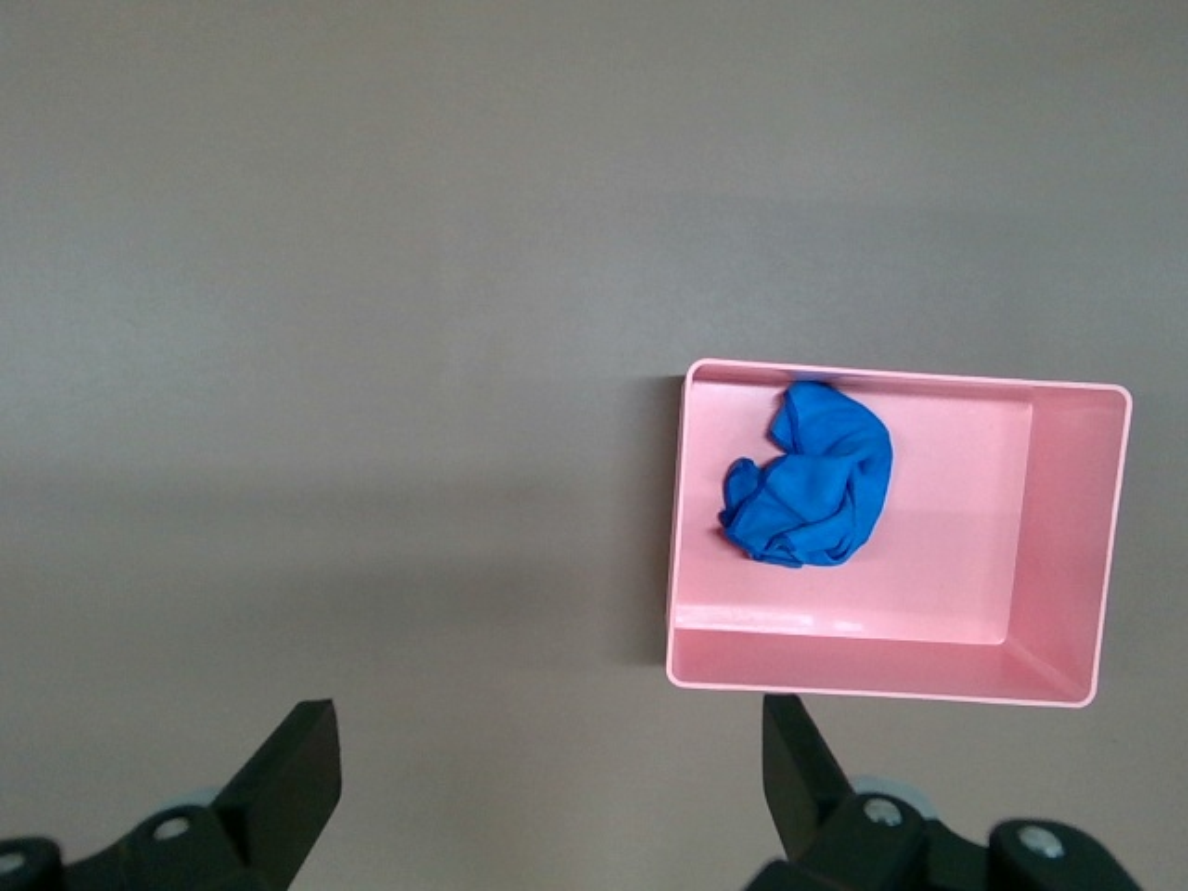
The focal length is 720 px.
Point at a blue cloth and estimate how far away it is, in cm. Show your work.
Pixel: (806, 509)
Opposite edges: (758, 559), (867, 411)
Size in the image = sqrt((867 - 758)^2 + (559 - 411)^2) = 184 px
Physical size ≈ 15.1 cm
Distance = focal length * physical size / size in the image = 720 * 15.1 / 184 = 59.1 cm
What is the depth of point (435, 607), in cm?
62.9
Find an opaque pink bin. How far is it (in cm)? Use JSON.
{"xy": [971, 598], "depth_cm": 62.8}
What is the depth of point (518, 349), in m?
0.608
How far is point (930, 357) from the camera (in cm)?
60.9
